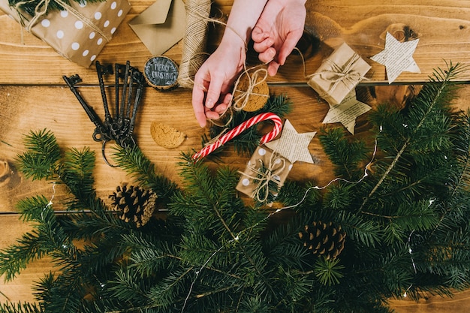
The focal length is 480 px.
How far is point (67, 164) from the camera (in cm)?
72.5
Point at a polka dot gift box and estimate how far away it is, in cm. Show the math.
Position in the image: (264, 175)
Endpoints: (251, 197), (276, 153)
Span in the image = sqrt((276 - 251)^2 + (197 - 153)^2) = 51 px
Real span: about 7.6 cm
Depth = focal length * real span / span in the image = 480 * 7.6 / 51 = 71.5 cm
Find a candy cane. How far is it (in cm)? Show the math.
Position in the image: (240, 130)
Endpoints: (192, 157), (280, 118)
Span in the image = sqrt((280 - 192)^2 + (157 - 118)^2) = 96 px
Real span: about 14.0 cm
Depth = focal length * real span / span in the image = 480 * 14.0 / 96 = 70.0 cm
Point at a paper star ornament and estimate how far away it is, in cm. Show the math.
Position in the image: (397, 57)
Endpoints: (391, 82), (397, 40)
Span in the image = sqrt((397 - 391)^2 + (82 - 40)^2) = 42 px
Real span: about 6.7 cm
Depth = focal length * real span / span in the image = 480 * 6.7 / 42 = 76.6 cm
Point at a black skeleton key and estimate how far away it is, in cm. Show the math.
Position in the image: (135, 106)
Endpoints: (125, 145), (139, 71)
Span in the image = sqrt((139 - 125)^2 + (145 - 71)^2) = 75 px
Real span: about 11.5 cm
Depth = focal length * real span / span in the image = 480 * 11.5 / 75 = 73.6 cm
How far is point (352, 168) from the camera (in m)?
0.701
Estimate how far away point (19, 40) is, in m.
0.751
